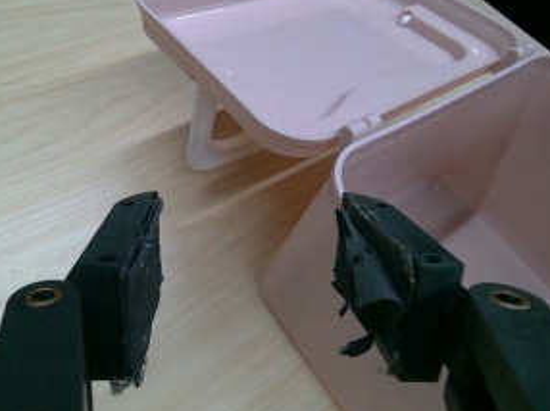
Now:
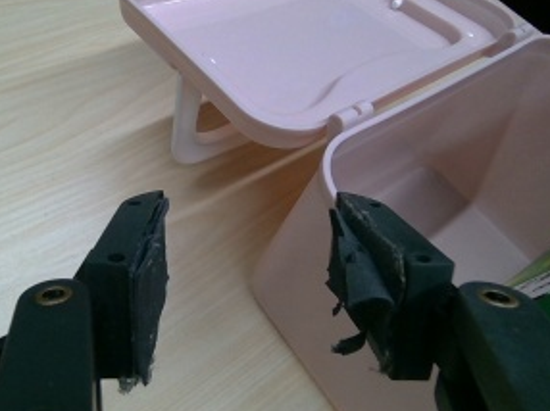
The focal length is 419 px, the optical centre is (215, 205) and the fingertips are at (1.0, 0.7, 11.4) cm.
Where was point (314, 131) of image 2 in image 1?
[325, 141]
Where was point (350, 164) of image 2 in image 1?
[360, 172]
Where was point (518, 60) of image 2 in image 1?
[521, 77]
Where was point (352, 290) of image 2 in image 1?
[360, 292]
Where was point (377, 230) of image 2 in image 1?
[385, 231]
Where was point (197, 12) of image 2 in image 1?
[214, 25]
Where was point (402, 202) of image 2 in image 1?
[410, 208]
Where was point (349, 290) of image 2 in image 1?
[357, 292]
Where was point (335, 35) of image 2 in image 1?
[345, 50]
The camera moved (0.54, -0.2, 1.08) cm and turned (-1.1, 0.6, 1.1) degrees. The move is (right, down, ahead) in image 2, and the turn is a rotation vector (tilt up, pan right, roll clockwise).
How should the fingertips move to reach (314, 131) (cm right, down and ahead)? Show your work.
In image 1: (325, 141)
Lens distortion: small
Corrected for the turn = (325, 141) rotated by (1.1, -0.6, -1.1) degrees = (319, 131)
Parallax in x = 319 - 314 = 5 px, too small to triangulate
Depth by eye ≈ 18.1 cm
Right of the camera = (x - centre x) * depth / focal length = (314 - 215) * 18.1 / 419 = 4.3 cm
Down from the camera = (y - centre y) * depth / focal length = (131 - 205) * 18.1 / 419 = -3.2 cm
Offset = (right, down, depth) - fingertips = (4.3, -3.2, 18.1) - (1.0, 0.7, 11.4) = (3.3, -3.9, 6.7) cm
Would the fingertips close on that exact spot? no
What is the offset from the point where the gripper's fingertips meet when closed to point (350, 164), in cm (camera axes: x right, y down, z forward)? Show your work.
In image 1: (360, 172)
Lens distortion: small
Corrected for the turn = (360, 172) rotated by (1.1, -0.6, -1.1) degrees = (355, 161)
Parallax in x = 355 - 350 = 5 px, too small to triangulate
Depth by eye ≈ 22.0 cm
Right of the camera = (x - centre x) * depth / focal length = (350 - 215) * 22.0 / 419 = 7.1 cm
Down from the camera = (y - centre y) * depth / focal length = (164 - 205) * 22.0 / 419 = -2.2 cm
Offset = (right, down, depth) - fingertips = (7.1, -2.2, 22.0) - (1.0, 0.7, 11.4) = (6.1, -2.9, 10.6) cm
Would the fingertips close on that exact spot? no
